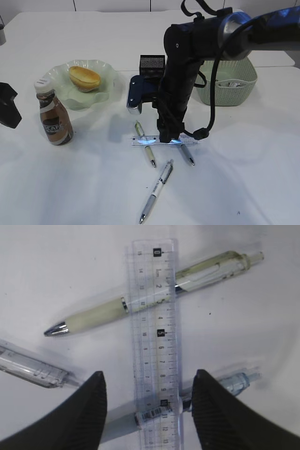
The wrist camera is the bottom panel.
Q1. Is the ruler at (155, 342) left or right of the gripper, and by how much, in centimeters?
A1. From here, 0.6 cm to the right.

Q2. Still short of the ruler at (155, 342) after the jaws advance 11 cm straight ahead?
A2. No

